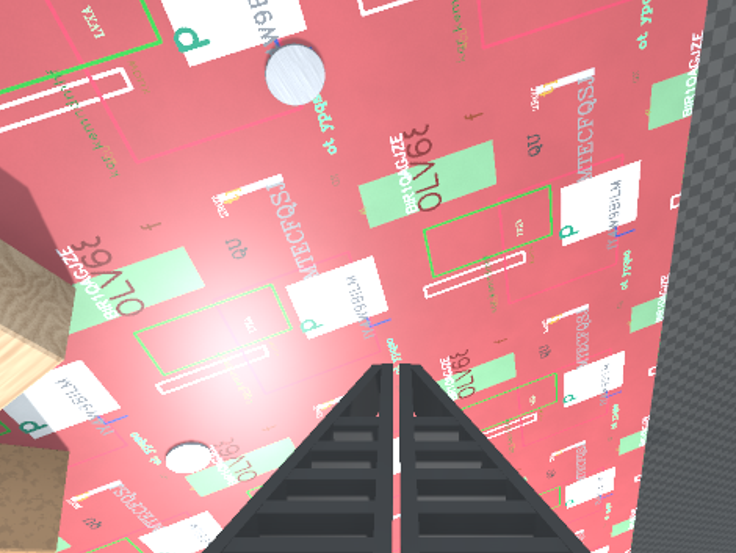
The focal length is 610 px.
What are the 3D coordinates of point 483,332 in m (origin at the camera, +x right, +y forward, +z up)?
(0.071, 0.367, -0.035)

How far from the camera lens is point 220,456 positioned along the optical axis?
370mm

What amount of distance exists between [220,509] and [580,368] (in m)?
0.263

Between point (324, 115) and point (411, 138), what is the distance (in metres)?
0.042

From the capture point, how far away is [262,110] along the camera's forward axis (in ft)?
0.834

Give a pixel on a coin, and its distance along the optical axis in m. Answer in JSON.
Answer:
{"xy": [295, 74], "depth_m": 0.247}

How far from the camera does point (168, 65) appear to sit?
0.773ft

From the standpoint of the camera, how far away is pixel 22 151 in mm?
240

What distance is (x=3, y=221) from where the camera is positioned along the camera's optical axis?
9.99 inches

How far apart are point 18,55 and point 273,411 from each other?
0.218m

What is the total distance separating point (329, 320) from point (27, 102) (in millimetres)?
167

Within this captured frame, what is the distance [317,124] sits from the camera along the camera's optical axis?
0.865ft

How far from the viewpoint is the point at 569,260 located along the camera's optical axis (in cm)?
35.0

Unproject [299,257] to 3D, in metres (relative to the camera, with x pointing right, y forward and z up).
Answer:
(-0.033, 0.301, 0.009)

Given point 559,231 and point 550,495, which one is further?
point 550,495

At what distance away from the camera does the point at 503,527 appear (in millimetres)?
63
